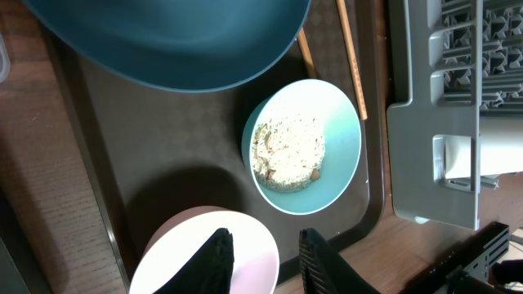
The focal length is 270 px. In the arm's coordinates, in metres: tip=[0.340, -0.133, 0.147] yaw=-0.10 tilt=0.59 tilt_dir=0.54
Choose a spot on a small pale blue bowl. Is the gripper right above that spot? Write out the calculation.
Small pale blue bowl: at (311, 96)
Going straight down, the gripper lands at: (178, 167)
Offset right in the image ≈ 0.118 m
Offset up in the image ≈ 0.063 m
Image right, in the arm's axes = (cos(yaw), sin(yaw)) = (cos(-0.10), sin(-0.10)) = (0.995, -0.100)
Image up, in the arm's axes = (-sin(yaw), cos(yaw)) = (0.100, 0.995)
Move = offset right · image right + offset up · image up = 0.118 · (0.995, -0.100) + 0.063 · (0.100, 0.995) = (0.124, 0.051) m
Target = tip + move = (0.340, -0.133) + (0.124, 0.051) = (0.464, -0.082) m
Distance to move = √(0.124² + 0.051²) = 0.134 m
Lined up (within 0.02 m)? 0.134 ≥ 0.02, so no
